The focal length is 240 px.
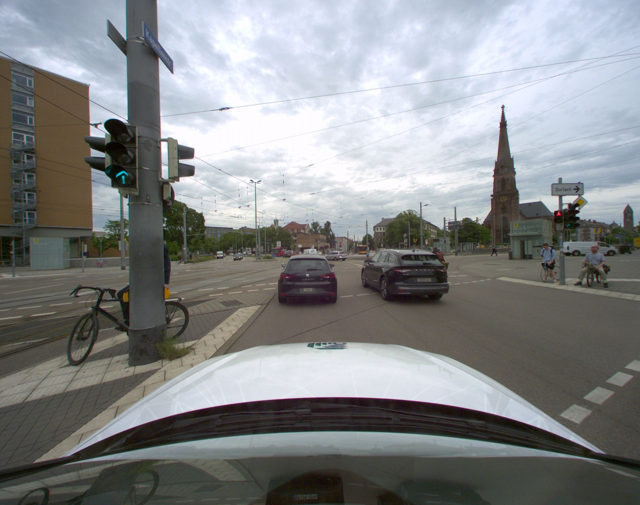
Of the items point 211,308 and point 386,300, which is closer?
point 211,308

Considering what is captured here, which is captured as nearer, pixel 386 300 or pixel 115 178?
pixel 115 178

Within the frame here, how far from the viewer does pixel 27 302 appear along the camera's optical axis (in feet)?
28.8

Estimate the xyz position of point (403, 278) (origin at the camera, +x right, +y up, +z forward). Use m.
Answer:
(2.28, -0.71, 6.56)

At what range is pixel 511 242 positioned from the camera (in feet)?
88.2

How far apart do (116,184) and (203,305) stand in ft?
14.8

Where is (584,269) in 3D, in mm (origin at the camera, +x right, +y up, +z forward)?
(10809, -690, 9701)

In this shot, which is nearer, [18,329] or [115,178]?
[115,178]

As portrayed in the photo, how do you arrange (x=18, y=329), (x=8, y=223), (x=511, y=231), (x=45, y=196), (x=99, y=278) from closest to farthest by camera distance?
(x=18, y=329), (x=99, y=278), (x=511, y=231), (x=8, y=223), (x=45, y=196)

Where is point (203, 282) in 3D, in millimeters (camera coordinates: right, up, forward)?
(-6092, -1582, 12814)

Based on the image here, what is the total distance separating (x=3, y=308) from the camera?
25.9 ft

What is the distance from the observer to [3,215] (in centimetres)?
4464

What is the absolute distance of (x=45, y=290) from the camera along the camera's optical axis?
11.6 m

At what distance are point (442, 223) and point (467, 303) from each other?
135ft

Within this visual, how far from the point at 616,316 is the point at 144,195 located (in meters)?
9.81

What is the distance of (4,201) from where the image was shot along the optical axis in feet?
147

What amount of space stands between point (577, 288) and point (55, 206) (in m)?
75.1

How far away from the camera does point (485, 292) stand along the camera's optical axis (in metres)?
8.86

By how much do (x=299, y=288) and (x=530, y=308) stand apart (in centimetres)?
618

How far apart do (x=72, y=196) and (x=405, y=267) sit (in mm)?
70347

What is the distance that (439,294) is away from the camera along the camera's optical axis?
665 cm

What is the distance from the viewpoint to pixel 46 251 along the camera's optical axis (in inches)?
1234

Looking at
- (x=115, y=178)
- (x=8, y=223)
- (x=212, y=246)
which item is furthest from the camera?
(x=212, y=246)
